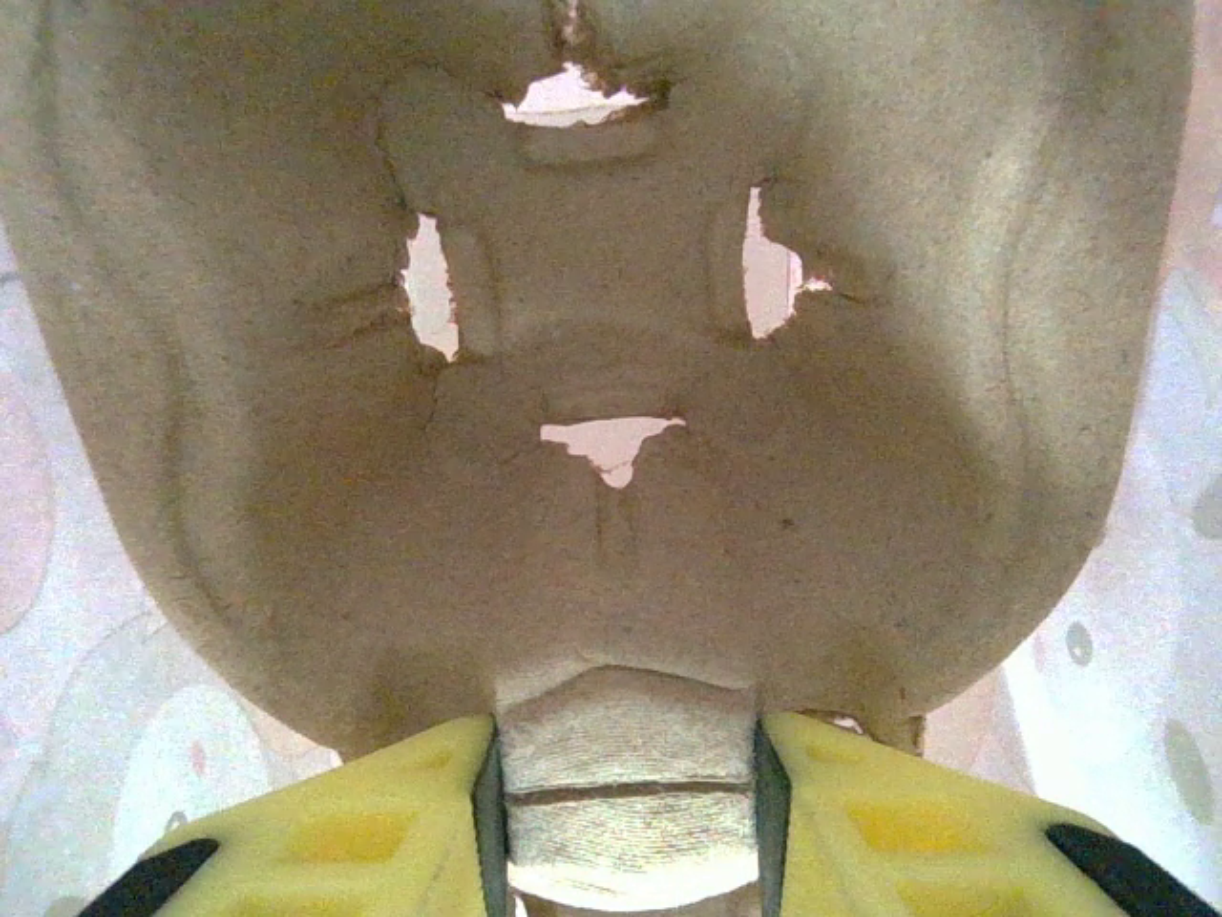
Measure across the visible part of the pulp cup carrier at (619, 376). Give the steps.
True span ≈ 10.9 cm
Endpoints: (58, 376), (1138, 376)
Apparent span = 1138 - 58 = 1080 px
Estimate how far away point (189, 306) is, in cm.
7.8
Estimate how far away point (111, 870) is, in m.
0.27
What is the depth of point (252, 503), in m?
0.09
